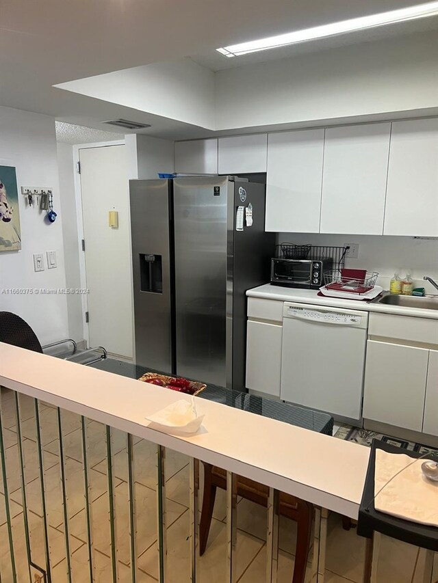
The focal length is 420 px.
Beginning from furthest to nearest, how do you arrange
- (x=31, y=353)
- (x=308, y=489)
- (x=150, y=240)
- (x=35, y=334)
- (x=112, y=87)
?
(x=150, y=240)
(x=35, y=334)
(x=112, y=87)
(x=31, y=353)
(x=308, y=489)

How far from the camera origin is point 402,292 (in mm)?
3180

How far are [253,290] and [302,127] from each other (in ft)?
4.25

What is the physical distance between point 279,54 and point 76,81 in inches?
58.1

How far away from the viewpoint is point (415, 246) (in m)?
3.19

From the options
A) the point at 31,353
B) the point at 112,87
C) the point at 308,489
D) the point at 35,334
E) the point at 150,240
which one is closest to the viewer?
the point at 308,489

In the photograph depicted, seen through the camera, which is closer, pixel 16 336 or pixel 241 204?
pixel 16 336

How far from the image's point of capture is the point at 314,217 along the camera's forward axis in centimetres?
325

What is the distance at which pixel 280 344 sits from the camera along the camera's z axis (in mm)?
3256

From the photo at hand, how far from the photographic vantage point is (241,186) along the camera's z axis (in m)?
3.16

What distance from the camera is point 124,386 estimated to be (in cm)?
128

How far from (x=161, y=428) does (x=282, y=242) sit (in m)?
2.98

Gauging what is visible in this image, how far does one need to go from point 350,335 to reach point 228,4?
2234 millimetres

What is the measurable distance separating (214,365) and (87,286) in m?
1.94

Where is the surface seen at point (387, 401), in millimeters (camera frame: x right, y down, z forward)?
(1144, 751, 2877)

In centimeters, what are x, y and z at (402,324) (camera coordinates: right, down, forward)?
(119, 21, 275)

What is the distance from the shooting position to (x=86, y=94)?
2312 mm

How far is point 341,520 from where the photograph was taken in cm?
125

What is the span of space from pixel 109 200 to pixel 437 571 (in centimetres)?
401

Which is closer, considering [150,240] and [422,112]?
[422,112]

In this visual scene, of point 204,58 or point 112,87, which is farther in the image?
point 204,58

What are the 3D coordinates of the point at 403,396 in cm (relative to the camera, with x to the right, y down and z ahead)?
(123, 70, 281)

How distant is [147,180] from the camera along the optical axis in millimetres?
3461
